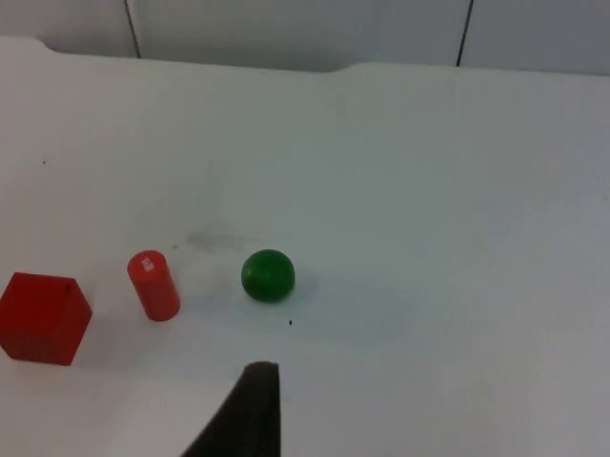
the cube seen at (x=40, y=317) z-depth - 0.43 metres
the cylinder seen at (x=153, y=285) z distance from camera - 0.44 metres
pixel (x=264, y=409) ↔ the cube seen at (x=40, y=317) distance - 0.38 metres
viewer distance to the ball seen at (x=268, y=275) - 0.47 metres
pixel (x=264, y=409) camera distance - 0.09 metres
